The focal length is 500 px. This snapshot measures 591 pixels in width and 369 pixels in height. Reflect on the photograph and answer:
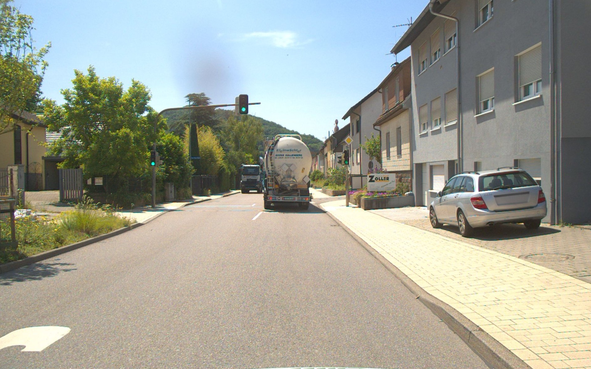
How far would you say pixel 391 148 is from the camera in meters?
31.4

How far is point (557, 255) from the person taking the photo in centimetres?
814

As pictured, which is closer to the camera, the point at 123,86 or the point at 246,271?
the point at 246,271

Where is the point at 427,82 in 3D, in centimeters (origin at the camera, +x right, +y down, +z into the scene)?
(605, -447, 2299)

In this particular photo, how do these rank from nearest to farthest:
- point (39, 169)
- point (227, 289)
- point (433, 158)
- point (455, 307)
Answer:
point (455, 307) < point (227, 289) < point (433, 158) < point (39, 169)

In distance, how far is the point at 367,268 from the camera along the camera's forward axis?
8.94 m

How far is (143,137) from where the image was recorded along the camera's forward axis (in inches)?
1165

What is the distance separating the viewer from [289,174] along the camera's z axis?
25.6 m

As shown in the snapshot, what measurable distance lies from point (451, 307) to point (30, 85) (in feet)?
27.7

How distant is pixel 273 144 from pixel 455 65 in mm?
10229

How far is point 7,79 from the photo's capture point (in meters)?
10.3

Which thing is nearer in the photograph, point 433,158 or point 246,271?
point 246,271

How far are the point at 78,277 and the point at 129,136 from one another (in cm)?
1853

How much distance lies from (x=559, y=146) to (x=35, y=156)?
1464 inches

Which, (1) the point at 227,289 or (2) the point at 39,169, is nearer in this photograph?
(1) the point at 227,289

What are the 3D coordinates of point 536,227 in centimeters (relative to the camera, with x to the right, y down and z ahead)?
(557, 94, 1155)

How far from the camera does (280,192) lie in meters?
26.1

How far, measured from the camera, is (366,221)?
18321 mm

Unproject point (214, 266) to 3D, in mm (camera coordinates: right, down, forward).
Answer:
(-1434, 1396, 8964)

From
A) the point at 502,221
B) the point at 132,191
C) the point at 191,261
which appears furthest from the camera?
the point at 132,191

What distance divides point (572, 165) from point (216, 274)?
336 inches

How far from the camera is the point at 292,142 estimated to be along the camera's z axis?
25.9 meters

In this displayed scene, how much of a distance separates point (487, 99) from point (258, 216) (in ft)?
34.4
